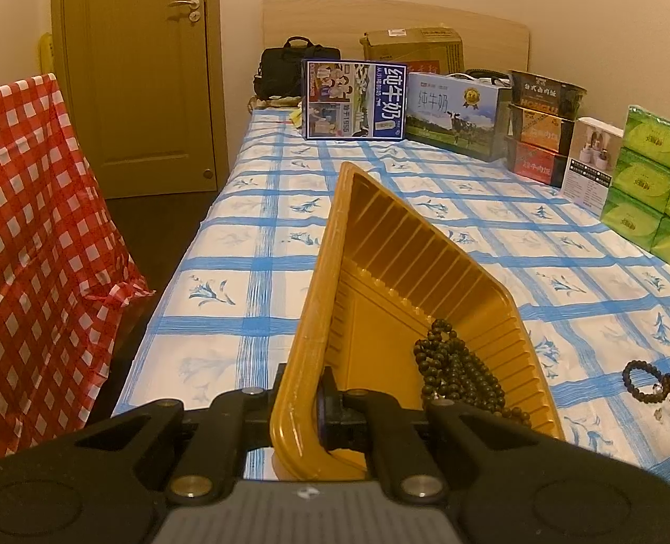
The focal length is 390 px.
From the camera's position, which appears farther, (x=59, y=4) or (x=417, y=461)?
(x=59, y=4)

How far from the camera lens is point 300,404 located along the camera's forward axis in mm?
105

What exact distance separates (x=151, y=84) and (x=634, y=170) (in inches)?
78.70

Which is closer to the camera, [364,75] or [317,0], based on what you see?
[364,75]

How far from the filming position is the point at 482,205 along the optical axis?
67.9cm

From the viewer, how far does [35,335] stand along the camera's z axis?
0.49 m

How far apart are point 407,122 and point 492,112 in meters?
0.27

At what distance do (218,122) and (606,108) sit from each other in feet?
6.00

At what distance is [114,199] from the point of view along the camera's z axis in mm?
1960

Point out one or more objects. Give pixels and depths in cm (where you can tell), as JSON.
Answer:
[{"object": "dark bead bracelet", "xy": [639, 378]}, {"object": "blue-and-white checked cloth", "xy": [491, 230], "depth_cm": 59.1}, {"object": "yellow plastic tray", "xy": [401, 265], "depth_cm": 35.3}]

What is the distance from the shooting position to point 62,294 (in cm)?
62.3

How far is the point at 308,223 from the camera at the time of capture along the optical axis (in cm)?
57.1

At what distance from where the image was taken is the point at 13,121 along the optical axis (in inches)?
18.06

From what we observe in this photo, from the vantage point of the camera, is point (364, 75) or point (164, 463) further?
point (364, 75)

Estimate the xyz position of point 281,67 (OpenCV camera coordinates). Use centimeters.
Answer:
(-22.7, -91.0, 156.5)

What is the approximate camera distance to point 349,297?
30.5 centimetres

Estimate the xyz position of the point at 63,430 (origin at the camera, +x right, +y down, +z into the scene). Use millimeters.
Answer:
(-475, 282, 531)

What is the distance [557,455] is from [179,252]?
1.61 meters
